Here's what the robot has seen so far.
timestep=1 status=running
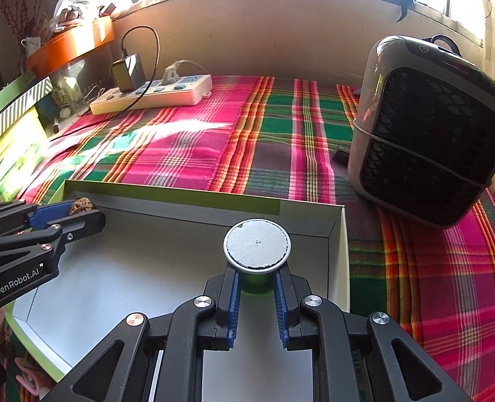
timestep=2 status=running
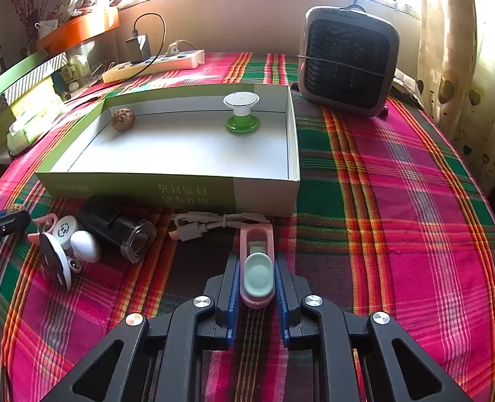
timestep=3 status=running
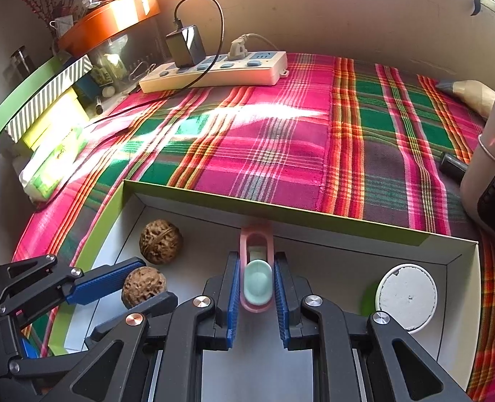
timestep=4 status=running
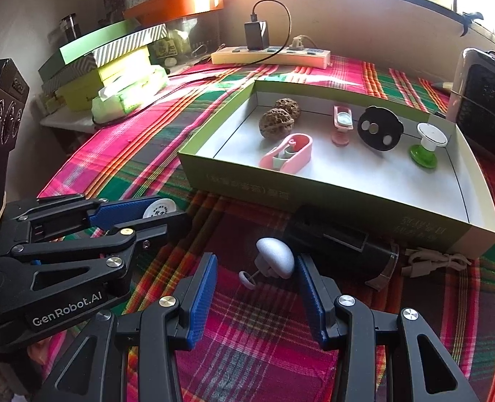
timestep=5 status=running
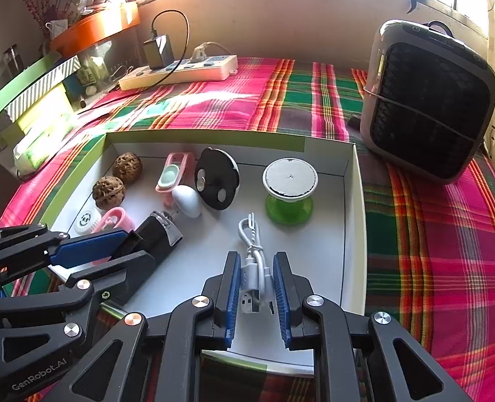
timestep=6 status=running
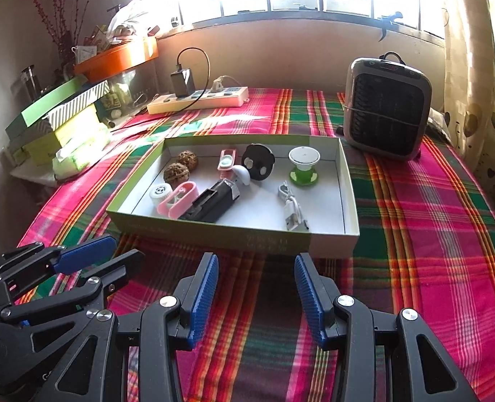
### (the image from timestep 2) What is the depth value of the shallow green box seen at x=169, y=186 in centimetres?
13.3

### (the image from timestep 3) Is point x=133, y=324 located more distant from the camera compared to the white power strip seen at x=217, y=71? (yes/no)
No

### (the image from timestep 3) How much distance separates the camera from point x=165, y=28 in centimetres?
39.3

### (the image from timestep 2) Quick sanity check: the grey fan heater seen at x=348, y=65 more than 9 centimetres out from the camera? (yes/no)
Yes

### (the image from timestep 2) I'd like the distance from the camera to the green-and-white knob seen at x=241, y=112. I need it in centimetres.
19.7

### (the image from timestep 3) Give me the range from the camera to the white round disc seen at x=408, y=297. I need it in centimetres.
7.3

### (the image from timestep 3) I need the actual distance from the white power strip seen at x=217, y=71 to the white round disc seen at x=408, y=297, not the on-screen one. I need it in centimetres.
31.3

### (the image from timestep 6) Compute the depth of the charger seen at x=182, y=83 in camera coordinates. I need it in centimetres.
45.1

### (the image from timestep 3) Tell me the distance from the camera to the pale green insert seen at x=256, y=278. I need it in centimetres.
10.4

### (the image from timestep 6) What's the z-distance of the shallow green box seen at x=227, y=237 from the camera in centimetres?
17.6

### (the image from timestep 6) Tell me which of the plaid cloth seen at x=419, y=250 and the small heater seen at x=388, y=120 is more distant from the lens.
small heater

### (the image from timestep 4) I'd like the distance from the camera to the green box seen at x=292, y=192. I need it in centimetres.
12.9

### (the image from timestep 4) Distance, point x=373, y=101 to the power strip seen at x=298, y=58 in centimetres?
23.8

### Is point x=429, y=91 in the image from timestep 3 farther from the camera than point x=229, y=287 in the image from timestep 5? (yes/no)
Yes

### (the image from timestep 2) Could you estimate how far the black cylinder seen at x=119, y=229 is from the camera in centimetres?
12.0

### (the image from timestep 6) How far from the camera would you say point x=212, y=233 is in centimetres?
17.8

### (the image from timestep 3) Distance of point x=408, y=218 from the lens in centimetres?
12.6

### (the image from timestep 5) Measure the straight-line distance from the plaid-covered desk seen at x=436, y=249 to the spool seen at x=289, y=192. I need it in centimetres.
12.7

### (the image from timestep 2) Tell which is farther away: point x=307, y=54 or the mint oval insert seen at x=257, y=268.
point x=307, y=54

